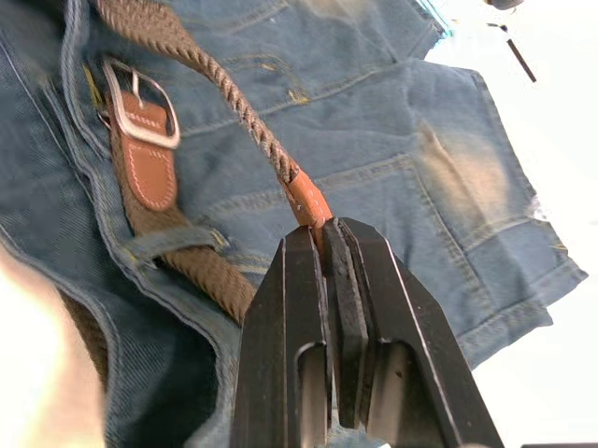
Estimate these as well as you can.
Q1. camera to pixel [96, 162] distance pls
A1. The distance from the camera to pixel [96, 162] is 6.8 inches.

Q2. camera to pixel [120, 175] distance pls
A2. The distance from the camera to pixel [120, 175] is 6.8 inches.

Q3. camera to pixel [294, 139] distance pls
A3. The distance from the camera to pixel [294, 139] is 9.9 inches.

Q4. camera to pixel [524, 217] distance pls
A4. The distance from the camera to pixel [524, 217] is 15.2 inches.

